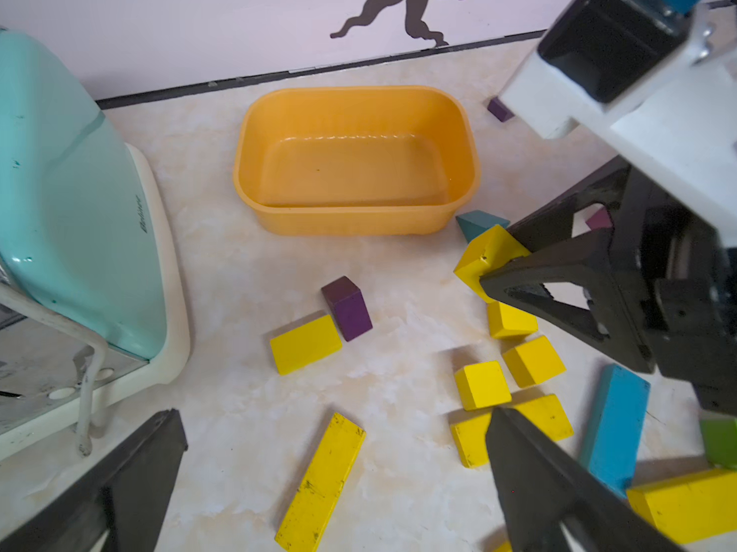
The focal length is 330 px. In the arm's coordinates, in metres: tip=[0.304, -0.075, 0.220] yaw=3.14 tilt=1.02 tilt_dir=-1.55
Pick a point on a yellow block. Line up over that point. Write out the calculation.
Yellow block: pixel (329, 468)
Where the gripper would land: (342, 448)
Error right in the image ≈ -0.010 m
Error up in the image ≈ -0.013 m
Image right, in the arm's axes = (cos(yaw), sin(yaw)) = (cos(3.14), sin(3.14)) = (-1.000, 0.002)
Image up, in the arm's axes = (-sin(yaw), cos(yaw)) = (-0.002, -1.000)
Move = error right · image right + error up · image up = -0.010 · (-1.000, 0.002) + (-0.013) · (-0.002, -1.000) = (0.010, 0.013) m
Goal = tip + move = (0.304, -0.075) + (0.010, 0.013) = (0.314, -0.062) m
Distance to move = √(0.010² + 0.013²) = 0.016 m
Already lined up (within 0.02 m)? 0.016 < 0.02, so yes
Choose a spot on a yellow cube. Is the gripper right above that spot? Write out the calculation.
Yellow cube: pixel (482, 385)
Where the gripper would land: (342, 448)
Error right in the image ≈ 0.114 m
Error up in the image ≈ 0.040 m
Image right, in the arm's axes = (cos(yaw), sin(yaw)) = (cos(3.14), sin(3.14)) = (-1.000, 0.002)
Image up, in the arm's axes = (-sin(yaw), cos(yaw)) = (-0.002, -1.000)
Move = error right · image right + error up · image up = 0.114 · (-1.000, 0.002) + 0.040 · (-0.002, -1.000) = (-0.114, -0.040) m
Goal = tip + move = (0.304, -0.075) + (-0.114, -0.040) = (0.190, -0.115) m
Distance to move = √((-0.114)² + (-0.040)²) = 0.121 m
Lined up (within 0.02 m)? 0.121 ≥ 0.02, so no
